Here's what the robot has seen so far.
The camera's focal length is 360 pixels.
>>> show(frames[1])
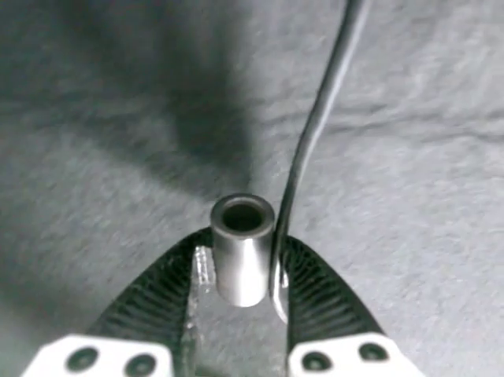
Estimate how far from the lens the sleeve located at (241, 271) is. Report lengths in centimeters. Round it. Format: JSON {"estimate_cm": 12}
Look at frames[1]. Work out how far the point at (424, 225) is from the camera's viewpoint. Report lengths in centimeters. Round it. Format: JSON {"estimate_cm": 15}
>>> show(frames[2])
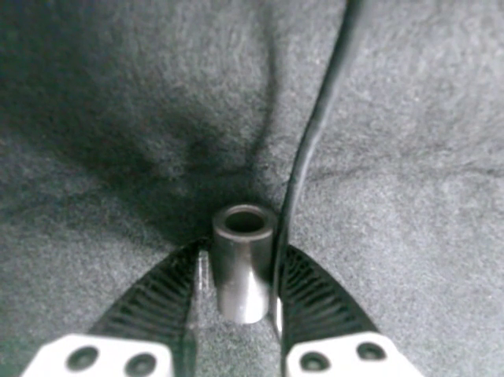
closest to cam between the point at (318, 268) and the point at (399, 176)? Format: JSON {"estimate": "point at (318, 268)"}
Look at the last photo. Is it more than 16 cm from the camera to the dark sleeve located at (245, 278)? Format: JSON {"estimate": false}
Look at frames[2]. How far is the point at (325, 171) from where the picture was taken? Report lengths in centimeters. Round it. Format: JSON {"estimate_cm": 13}
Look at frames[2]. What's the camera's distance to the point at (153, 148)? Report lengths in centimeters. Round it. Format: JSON {"estimate_cm": 11}
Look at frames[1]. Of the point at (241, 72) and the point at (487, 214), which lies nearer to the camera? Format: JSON {"estimate": "point at (241, 72)"}
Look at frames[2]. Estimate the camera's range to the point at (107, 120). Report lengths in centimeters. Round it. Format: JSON {"estimate_cm": 11}
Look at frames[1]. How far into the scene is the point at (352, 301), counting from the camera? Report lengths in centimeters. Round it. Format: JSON {"estimate_cm": 9}
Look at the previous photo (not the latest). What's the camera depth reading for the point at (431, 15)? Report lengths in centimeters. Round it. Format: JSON {"estimate_cm": 11}
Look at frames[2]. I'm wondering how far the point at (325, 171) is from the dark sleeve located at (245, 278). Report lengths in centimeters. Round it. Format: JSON {"estimate_cm": 5}
